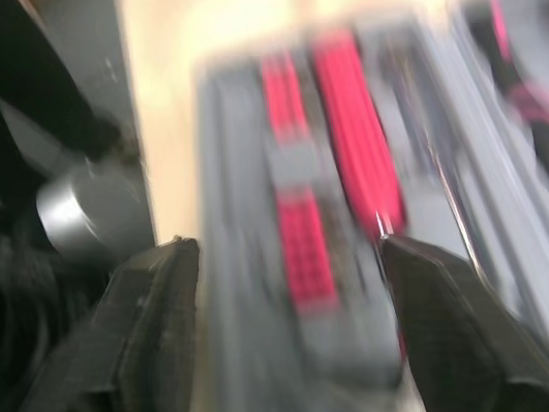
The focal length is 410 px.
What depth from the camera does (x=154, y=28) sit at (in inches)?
10.21

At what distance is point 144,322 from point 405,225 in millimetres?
118

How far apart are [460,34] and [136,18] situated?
0.20 meters

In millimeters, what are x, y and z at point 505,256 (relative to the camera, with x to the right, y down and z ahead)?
(81, 18, 145)

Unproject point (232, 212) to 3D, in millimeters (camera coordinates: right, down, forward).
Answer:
(-19, 3, 182)

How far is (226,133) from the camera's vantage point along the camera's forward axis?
0.667ft

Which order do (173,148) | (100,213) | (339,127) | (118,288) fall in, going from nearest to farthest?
(118,288) < (339,127) < (173,148) < (100,213)

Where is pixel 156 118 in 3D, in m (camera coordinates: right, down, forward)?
(-0.065, -0.048, 0.225)

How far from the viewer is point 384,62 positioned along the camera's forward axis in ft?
0.64

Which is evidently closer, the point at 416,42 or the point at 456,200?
the point at 456,200

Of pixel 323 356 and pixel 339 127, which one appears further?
pixel 339 127

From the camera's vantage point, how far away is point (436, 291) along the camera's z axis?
7.4 cm

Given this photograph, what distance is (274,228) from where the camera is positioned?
0.567 ft

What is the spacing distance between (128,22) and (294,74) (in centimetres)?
14.1

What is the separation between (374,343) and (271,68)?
0.13 metres

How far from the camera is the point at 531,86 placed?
0.557 feet

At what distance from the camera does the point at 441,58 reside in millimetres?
180

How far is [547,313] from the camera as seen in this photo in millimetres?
135

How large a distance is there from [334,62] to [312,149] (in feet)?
0.16

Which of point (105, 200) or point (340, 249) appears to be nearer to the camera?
point (340, 249)

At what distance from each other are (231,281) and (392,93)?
0.11 meters

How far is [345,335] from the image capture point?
5.74 inches

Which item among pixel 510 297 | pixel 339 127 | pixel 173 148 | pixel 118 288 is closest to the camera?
pixel 118 288
